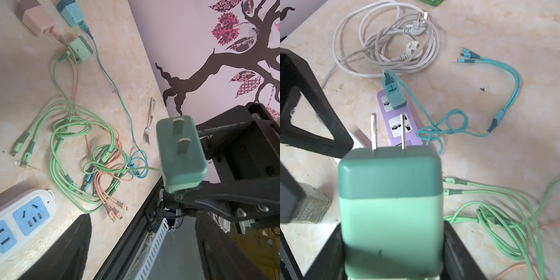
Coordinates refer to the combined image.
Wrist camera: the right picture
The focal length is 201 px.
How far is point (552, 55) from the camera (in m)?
0.35
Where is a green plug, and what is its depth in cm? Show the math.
Pixel: (388, 183)
Edges: (339, 203), (442, 202)
Span in pixels = √((442 − 339)² + (203 − 202)²) = 103 px
Physical span ≈ 3.9 cm
Distance from the camera = focal length × physical span ÷ span in pixels = 201 × 3.9 ÷ 103 = 7.6 cm
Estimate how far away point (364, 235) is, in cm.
7.7
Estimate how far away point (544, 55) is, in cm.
35.9
